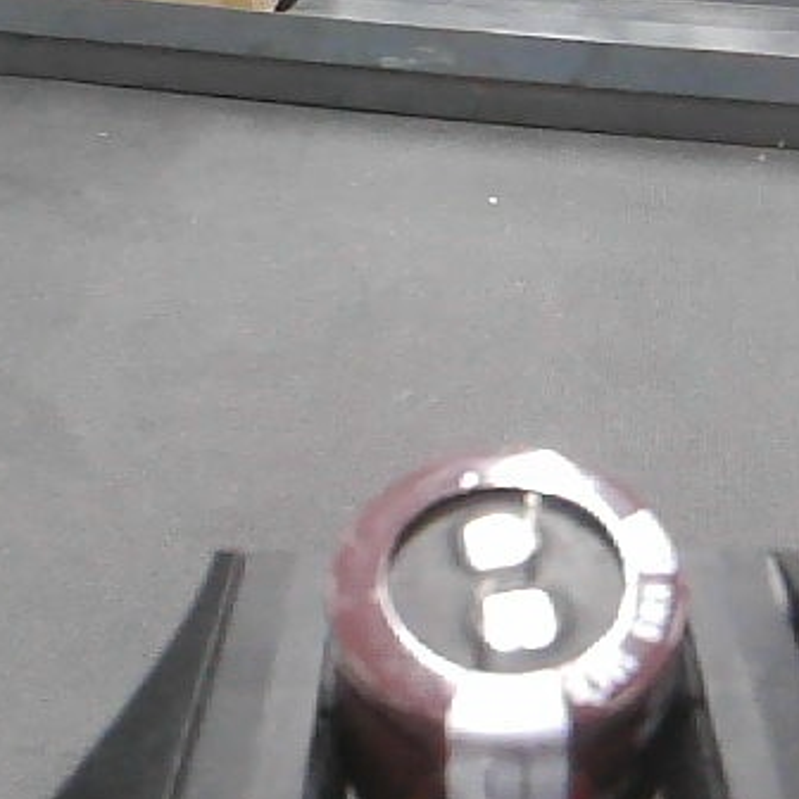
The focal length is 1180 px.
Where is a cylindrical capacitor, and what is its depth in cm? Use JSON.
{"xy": [507, 593], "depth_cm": 9.9}
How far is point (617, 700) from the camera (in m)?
0.092
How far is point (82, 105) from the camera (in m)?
0.957
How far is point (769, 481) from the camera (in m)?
0.628
